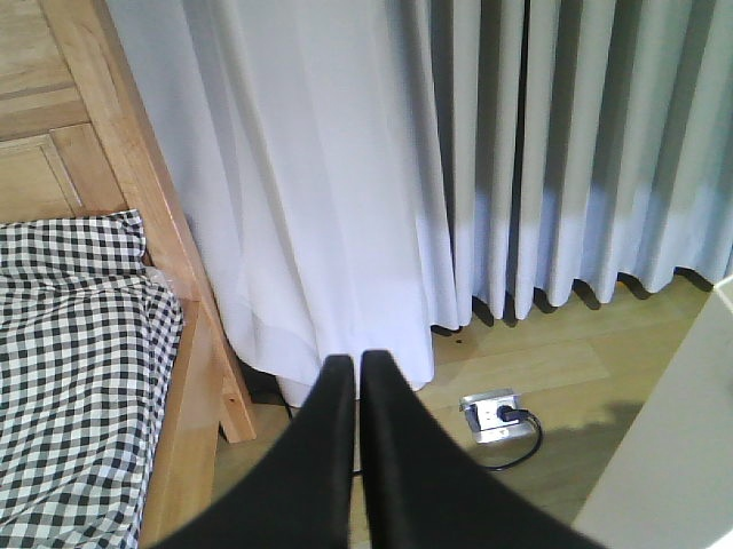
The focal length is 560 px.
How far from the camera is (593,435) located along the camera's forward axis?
1.166 m

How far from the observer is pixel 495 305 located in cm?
139.8

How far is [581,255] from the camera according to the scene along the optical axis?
1402 millimetres

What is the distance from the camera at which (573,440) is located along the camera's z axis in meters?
1.162

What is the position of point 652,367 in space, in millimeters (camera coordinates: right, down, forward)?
(667, 265, 1286)

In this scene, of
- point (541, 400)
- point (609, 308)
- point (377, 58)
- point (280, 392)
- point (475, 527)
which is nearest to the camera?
point (475, 527)

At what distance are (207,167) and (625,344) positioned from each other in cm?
103.2

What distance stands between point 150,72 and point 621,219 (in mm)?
1026

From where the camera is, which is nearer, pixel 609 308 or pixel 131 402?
pixel 131 402

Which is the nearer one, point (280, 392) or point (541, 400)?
point (541, 400)

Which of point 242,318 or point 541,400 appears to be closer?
point 242,318

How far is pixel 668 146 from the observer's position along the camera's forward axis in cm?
125.0

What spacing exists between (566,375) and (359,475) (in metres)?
0.563

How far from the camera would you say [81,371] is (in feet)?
2.380

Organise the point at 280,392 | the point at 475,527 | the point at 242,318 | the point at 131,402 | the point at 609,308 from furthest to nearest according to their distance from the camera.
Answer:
the point at 609,308
the point at 280,392
the point at 242,318
the point at 131,402
the point at 475,527

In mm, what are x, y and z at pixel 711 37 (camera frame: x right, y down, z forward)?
(673, -402, 1076)

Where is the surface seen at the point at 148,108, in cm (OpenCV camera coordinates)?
(-33.9, -23.4, 93.9)

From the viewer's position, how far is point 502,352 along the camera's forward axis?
1.381 metres

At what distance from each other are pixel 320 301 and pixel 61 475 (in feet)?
1.815

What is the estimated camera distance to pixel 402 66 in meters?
1.035

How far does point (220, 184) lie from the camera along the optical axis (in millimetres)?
1025

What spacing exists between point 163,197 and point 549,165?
814 millimetres

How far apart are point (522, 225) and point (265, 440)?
29.02 inches
